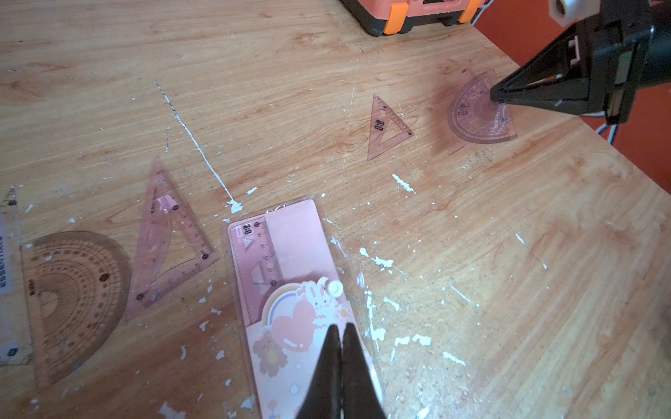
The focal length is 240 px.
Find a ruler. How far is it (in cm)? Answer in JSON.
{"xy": [166, 211], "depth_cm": 20.1}
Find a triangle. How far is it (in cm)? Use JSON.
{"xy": [385, 118], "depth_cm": 30.8}
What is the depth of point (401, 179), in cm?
26.6
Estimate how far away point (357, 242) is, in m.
0.222
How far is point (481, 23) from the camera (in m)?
0.544
